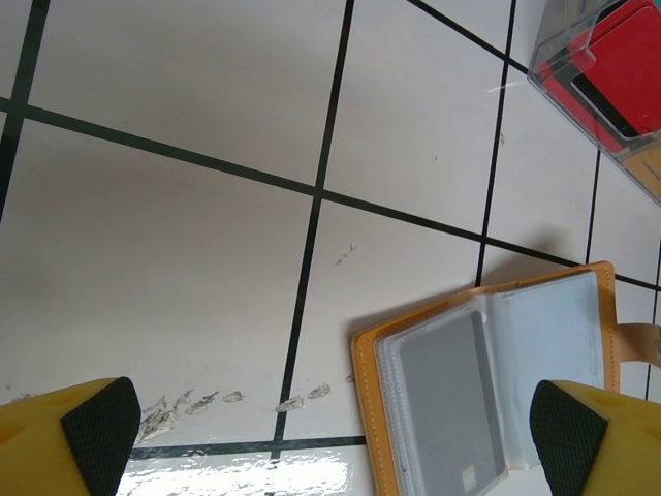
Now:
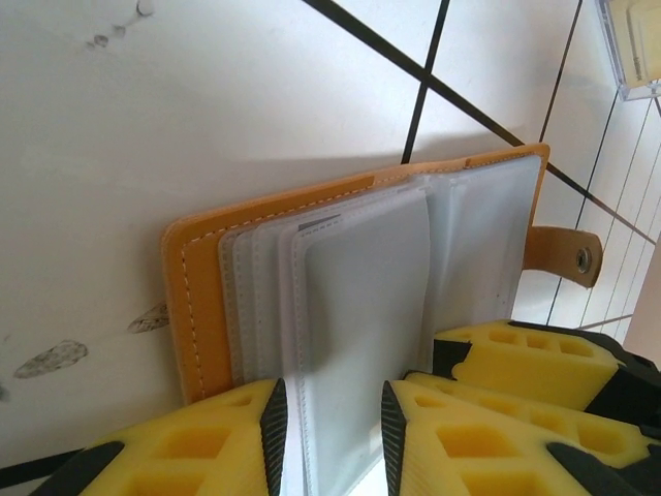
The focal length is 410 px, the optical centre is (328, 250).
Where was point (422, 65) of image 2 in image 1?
[480, 233]
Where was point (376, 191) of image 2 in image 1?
[460, 307]
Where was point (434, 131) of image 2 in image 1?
[494, 267]
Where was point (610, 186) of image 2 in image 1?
out of view
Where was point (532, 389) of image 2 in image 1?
hidden
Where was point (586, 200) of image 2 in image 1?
[657, 294]
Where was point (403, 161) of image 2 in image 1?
[476, 287]
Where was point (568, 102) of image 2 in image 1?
[608, 225]
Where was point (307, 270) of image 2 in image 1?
[426, 351]
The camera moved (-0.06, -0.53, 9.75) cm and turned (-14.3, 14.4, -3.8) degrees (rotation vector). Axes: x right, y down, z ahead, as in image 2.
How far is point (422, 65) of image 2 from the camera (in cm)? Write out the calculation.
In image 1: (480, 233)
Lens distortion: small
Corrected for the turn = (480, 233) rotated by (14.3, -14.4, 3.8) degrees = (378, 138)
Disparity in y = 138 − 65 = 73 px
Pixels from centre = 138 − 250 = -112 px
Depth = (focal length × move down − pixels from centre × move ahead) / disparity = (410 × (-0.53) − (-112) × 9.75) / 73 = (-217.3 − (-1092)) / 73 = 874.7 / 73 = 12.0 cm
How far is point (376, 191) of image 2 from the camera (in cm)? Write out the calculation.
In image 1: (460, 307)
Lens distortion: small
Corrected for the turn = (460, 307) rotated by (14.3, -14.4, 3.8) degrees = (351, 208)
Disparity in x = 351 − 376 = -25 px
Pixels from centre = 351 − 328 = 23 px
Depth = (focal length × move right − pixels from centre × move ahead) / disparity = (410 × (-0.06) − 23 × 9.75) / (-25) = (-24.6 − 224.25) / (-25) = -248.85 / (-25) = 10.0 cm
